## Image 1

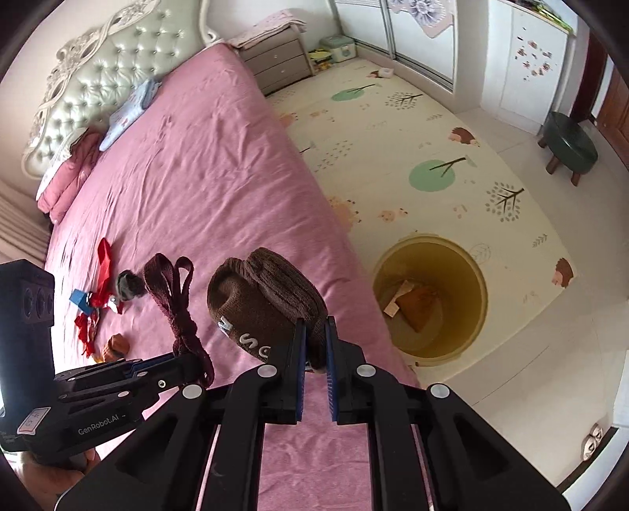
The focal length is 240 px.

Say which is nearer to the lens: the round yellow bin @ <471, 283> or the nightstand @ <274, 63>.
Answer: Of the nightstand @ <274, 63> and the round yellow bin @ <471, 283>, the one nearer the lens is the round yellow bin.
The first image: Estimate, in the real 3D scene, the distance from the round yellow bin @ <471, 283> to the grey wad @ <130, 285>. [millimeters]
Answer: The Euclidean distance from the round yellow bin @ <471, 283> to the grey wad @ <130, 285> measures 729 mm.
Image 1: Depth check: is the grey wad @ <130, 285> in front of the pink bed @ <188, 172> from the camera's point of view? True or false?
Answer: True
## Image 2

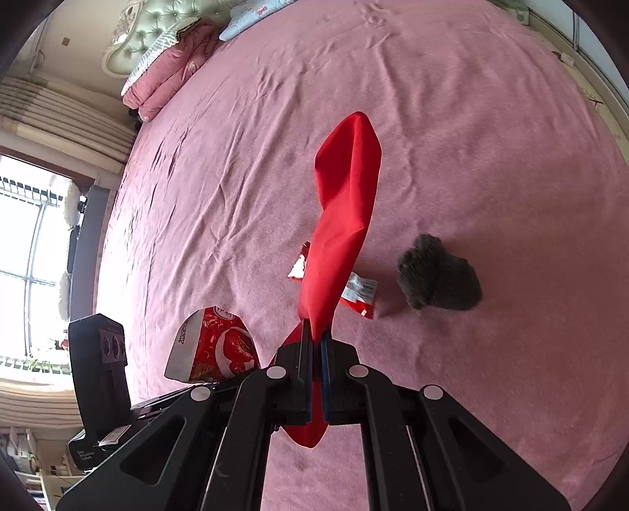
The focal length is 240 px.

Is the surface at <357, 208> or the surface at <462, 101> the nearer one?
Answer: Between the surface at <462, 101> and the surface at <357, 208>, the nearer to the camera turns out to be the surface at <357, 208>.
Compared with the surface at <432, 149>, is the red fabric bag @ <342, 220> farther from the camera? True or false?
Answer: False
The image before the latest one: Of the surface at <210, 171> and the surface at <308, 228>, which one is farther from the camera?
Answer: Comparing the surface at <308, 228> with the surface at <210, 171>, the object at greater depth is the surface at <210, 171>.
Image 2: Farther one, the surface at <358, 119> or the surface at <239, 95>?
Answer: Measured from the camera, the farther of the surface at <358, 119> and the surface at <239, 95> is the surface at <239, 95>.
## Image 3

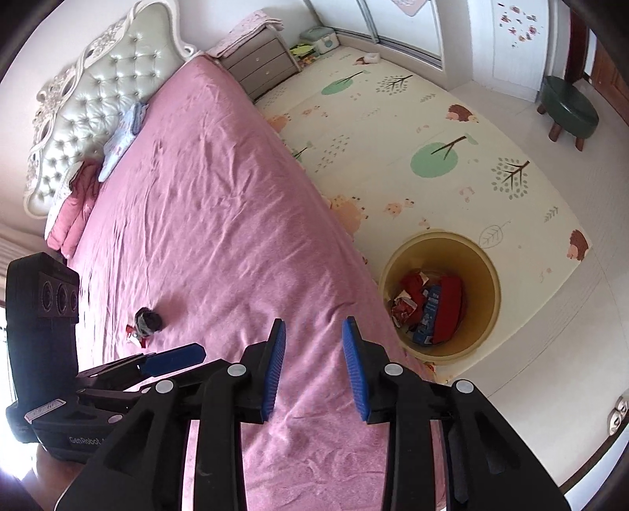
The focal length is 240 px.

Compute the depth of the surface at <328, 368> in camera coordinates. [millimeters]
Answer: In camera coordinates, the surface at <328, 368> has a depth of 261 mm.
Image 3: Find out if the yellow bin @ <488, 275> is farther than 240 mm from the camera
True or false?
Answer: True
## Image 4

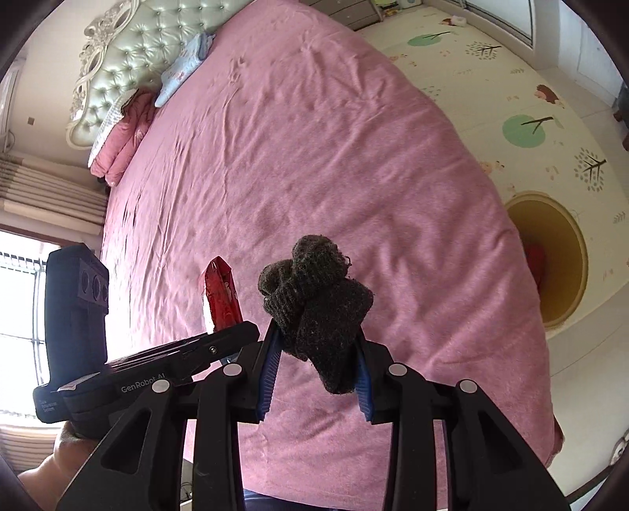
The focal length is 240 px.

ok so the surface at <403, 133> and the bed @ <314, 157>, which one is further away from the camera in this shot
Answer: Between the surface at <403, 133> and the bed @ <314, 157>, the object deeper in the scene is the bed @ <314, 157>.
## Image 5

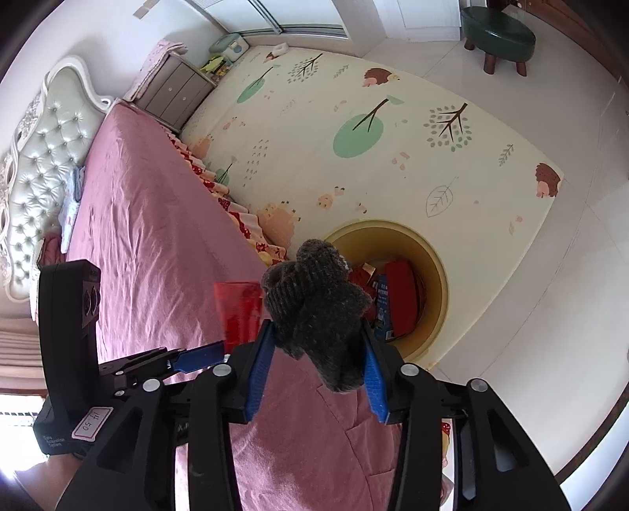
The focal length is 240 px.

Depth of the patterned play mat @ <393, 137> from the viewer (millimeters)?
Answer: The patterned play mat @ <393, 137> has a depth from the camera of 712 mm.
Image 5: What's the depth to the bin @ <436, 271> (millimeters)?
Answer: The range from the camera to the bin @ <436, 271> is 399 mm.
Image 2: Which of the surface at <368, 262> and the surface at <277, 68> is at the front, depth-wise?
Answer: Depth-wise, of the surface at <368, 262> and the surface at <277, 68>, the nearer is the surface at <368, 262>.
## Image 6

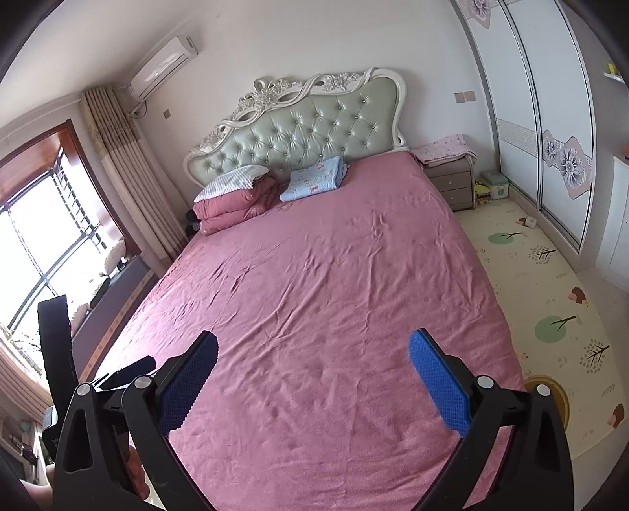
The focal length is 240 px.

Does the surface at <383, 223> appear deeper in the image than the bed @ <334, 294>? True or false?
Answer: True
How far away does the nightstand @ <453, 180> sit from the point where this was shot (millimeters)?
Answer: Along the camera's viewing axis, the nightstand @ <453, 180> is 1539 mm out.
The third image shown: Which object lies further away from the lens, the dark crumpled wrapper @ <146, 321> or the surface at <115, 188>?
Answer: Of the pair the dark crumpled wrapper @ <146, 321> and the surface at <115, 188>, the one farther out is the surface at <115, 188>.
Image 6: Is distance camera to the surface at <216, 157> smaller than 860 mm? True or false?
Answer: False
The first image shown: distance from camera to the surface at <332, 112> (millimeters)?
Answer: The photo places the surface at <332, 112> at a depth of 1138 mm.
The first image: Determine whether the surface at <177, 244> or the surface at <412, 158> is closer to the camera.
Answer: Of the surface at <177, 244> and the surface at <412, 158>, the lower depth value goes to the surface at <177, 244>.
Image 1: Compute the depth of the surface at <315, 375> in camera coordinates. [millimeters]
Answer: Measured from the camera, the surface at <315, 375> is 242 mm away.
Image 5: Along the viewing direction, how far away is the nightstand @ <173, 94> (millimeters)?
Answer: The range from the camera to the nightstand @ <173, 94> is 1068 mm.
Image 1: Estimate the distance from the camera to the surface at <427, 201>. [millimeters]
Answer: The estimated depth of the surface at <427, 201> from the camera is 828 mm.
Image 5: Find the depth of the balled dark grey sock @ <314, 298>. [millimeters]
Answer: As far as I can tell, the balled dark grey sock @ <314, 298> is 114 mm from the camera.
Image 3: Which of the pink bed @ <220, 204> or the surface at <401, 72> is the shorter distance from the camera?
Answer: Of the pink bed @ <220, 204> and the surface at <401, 72>, the lower depth value goes to the pink bed @ <220, 204>.
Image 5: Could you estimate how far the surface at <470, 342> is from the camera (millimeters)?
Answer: The photo places the surface at <470, 342> at a depth of 563 mm.
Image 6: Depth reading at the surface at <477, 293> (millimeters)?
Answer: The surface at <477, 293> lies at roughly 560 mm from the camera.
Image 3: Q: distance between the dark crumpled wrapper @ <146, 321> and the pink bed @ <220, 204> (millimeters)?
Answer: The real-world distance between the dark crumpled wrapper @ <146, 321> and the pink bed @ <220, 204> is approximately 270 mm.
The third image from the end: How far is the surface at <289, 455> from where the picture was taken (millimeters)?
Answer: The distance between the lens and the surface at <289, 455> is 262 mm.
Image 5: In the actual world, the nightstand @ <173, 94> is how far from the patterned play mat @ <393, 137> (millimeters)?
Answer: Going straight from the nightstand @ <173, 94> to the patterned play mat @ <393, 137> covers 1393 mm.
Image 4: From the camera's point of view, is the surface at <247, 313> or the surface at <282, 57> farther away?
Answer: When the surface at <282, 57> and the surface at <247, 313> are compared by camera distance, the farther is the surface at <282, 57>.
